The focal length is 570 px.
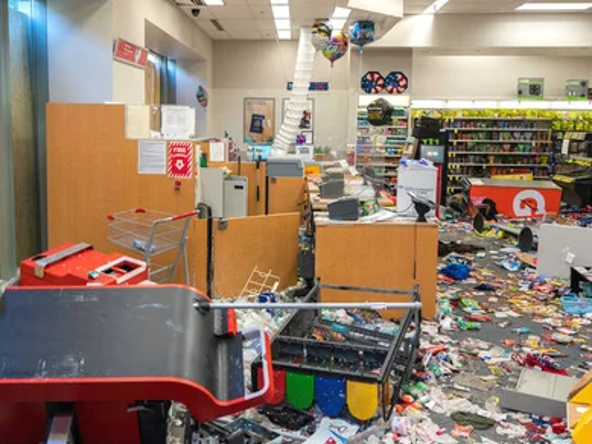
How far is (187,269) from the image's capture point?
16.1 feet

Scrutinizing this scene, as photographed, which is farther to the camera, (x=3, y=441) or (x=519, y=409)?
(x=519, y=409)

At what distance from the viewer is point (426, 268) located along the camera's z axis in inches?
187

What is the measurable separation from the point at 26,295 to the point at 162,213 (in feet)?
9.55

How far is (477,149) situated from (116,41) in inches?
383

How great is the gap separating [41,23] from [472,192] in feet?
23.5

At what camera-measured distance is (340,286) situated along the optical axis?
4138mm

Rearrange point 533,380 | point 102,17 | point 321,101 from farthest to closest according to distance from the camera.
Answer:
point 321,101
point 102,17
point 533,380

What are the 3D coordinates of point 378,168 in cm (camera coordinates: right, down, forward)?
(179, -120, 1267)

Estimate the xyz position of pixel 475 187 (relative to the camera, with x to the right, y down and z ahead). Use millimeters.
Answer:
(2976, -582, 9766)

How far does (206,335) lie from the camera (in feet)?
7.18

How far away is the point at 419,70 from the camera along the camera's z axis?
1401cm

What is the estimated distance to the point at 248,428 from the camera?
2.93m

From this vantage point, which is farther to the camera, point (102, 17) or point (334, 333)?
point (102, 17)

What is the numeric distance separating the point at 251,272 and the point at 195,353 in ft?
10.3

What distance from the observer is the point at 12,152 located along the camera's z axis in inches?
195

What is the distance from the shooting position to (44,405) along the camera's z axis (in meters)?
2.01

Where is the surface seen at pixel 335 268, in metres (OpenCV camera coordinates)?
(0.32, 0.38, 4.71)

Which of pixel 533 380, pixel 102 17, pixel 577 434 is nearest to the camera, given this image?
pixel 577 434

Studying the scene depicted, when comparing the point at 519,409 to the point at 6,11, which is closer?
the point at 519,409

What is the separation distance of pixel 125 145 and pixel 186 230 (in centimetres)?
110

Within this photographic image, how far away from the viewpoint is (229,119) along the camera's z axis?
13404 millimetres

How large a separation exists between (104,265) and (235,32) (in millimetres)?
9562
